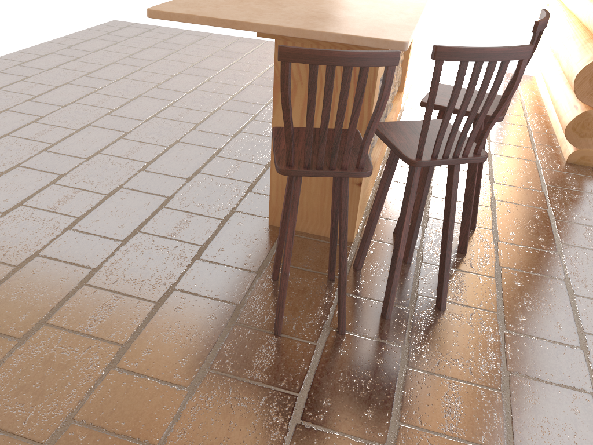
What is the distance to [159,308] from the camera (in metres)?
2.50

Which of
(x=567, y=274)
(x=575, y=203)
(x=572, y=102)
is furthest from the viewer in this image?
(x=572, y=102)

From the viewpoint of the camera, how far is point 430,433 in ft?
6.57

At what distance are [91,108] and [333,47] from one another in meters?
2.91

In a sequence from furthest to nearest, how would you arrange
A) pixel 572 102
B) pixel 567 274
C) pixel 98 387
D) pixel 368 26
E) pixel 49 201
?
pixel 572 102 → pixel 49 201 → pixel 567 274 → pixel 368 26 → pixel 98 387

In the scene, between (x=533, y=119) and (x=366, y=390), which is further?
(x=533, y=119)

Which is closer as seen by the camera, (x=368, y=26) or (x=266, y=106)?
(x=368, y=26)

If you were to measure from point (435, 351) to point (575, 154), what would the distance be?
8.87ft

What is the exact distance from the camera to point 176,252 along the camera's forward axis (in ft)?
9.47

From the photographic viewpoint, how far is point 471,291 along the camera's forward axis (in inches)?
108

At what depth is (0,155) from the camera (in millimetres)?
3750

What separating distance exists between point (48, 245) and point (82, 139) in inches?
57.2

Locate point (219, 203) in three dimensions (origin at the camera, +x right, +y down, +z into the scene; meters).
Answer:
(-0.50, -0.12, 3.36)

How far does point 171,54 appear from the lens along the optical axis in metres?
6.25

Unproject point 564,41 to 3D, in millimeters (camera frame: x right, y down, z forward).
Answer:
(2420, -1632, 4630)

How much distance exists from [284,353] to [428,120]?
118cm

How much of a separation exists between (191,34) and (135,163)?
4013 millimetres

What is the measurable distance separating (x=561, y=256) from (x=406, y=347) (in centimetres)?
134

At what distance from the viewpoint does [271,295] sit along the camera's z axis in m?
2.63

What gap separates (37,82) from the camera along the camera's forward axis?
5.11m

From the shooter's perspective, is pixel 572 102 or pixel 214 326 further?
pixel 572 102

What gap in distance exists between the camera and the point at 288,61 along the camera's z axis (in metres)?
1.69

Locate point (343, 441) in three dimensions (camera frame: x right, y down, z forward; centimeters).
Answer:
(18, 83, 195)
